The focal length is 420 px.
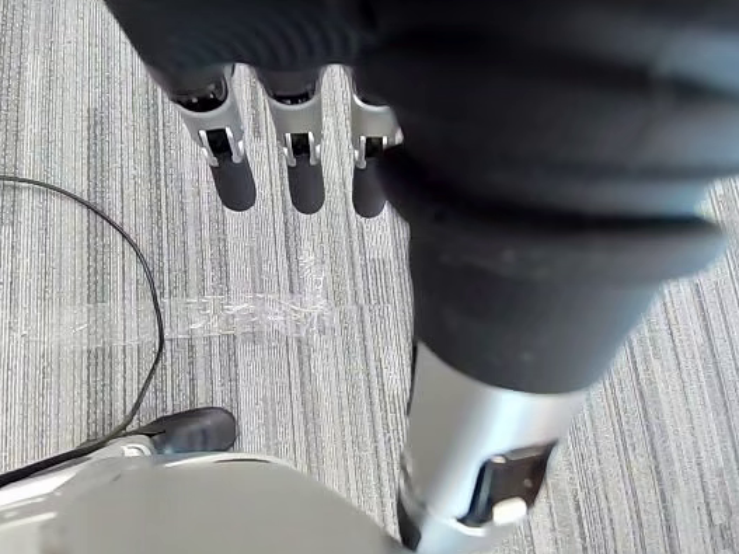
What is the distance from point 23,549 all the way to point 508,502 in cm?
19.0

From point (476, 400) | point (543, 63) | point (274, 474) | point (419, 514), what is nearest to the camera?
point (543, 63)

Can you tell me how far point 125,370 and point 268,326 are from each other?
0.605ft

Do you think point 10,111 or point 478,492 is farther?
point 10,111

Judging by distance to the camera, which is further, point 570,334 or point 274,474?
point 274,474

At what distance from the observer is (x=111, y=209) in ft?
1.806

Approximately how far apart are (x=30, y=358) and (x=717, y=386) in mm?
1237

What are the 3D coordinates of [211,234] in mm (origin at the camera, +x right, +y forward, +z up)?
(-222, 585, 59)

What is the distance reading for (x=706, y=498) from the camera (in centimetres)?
84.0

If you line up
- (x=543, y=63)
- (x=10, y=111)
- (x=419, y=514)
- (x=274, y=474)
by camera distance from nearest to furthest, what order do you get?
(x=543, y=63) → (x=419, y=514) → (x=274, y=474) → (x=10, y=111)

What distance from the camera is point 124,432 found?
1.681 ft

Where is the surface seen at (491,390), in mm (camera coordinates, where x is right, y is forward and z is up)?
(20, 69, -18)

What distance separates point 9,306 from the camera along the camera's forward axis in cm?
49.7

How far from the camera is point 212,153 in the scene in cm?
14.7

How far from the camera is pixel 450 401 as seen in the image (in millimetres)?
75

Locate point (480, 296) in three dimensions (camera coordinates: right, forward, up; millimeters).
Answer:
(15, 58, -3)

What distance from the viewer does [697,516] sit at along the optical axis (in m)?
0.819

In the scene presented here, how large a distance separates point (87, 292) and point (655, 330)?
1008mm

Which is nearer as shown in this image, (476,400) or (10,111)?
(476,400)

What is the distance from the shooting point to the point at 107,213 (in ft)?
1.800

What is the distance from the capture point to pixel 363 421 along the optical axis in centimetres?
60.9

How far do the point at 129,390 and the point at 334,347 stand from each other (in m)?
0.269

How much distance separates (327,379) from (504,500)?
0.534 metres
